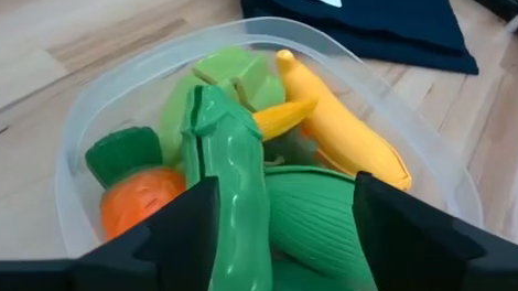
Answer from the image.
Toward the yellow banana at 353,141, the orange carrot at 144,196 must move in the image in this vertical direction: up.
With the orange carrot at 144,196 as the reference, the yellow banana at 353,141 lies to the right in the picture.
